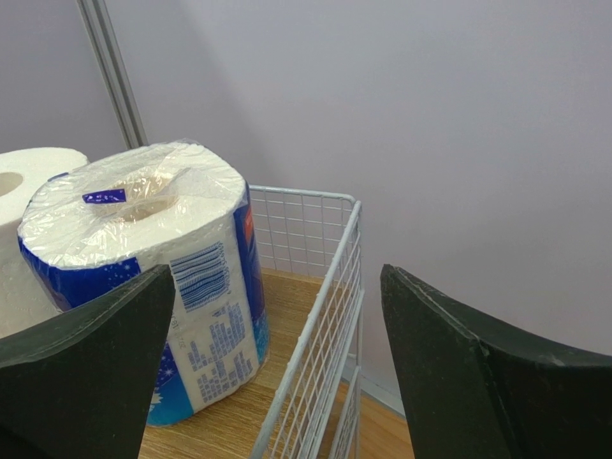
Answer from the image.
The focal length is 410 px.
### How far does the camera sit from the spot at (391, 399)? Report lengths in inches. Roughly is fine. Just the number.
26

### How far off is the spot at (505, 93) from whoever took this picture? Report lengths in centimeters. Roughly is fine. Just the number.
35

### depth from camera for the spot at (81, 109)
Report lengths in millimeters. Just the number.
673

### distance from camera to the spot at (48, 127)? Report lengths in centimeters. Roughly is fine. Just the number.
64

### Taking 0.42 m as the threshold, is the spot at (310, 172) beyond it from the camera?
Yep

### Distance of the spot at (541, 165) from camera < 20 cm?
Nope

